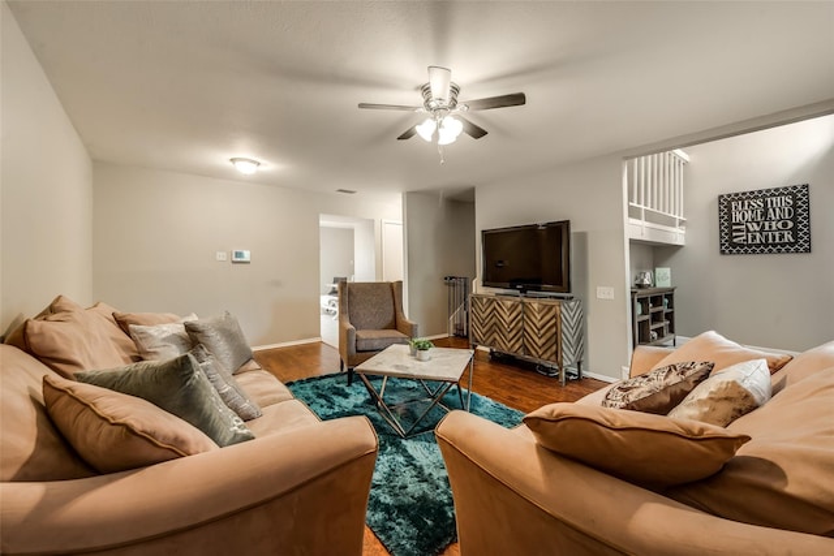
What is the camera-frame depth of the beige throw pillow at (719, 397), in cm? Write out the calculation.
Opposite edges: (669, 416), (766, 359)
Real span across the view ≈ 34.3 cm
Span in pixels = sqrt((766 - 669)^2 + (416 - 359)^2) = 113 px
Focal length ≈ 330 px
Distance from the camera = focal length * real span / span in pixels = 330 * 34.3 / 113 = 100.2 cm
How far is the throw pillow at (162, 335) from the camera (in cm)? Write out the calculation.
Opposite edges: (128, 329), (197, 319)
Real span across the view ≈ 37.9 cm
Span in pixels = sqrt((197 - 128)^2 + (329 - 319)^2) = 70 px
Distance from the camera = focal length * real span / span in pixels = 330 * 37.9 / 70 = 178.7 cm
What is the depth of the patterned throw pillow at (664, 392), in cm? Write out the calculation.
Opposite edges: (602, 405), (713, 364)
Real span across the view ≈ 42.9 cm
Span in pixels = sqrt((713 - 602)^2 + (405 - 364)^2) = 118 px
Distance from the camera = focal length * real span / span in pixels = 330 * 42.9 / 118 = 120.0 cm
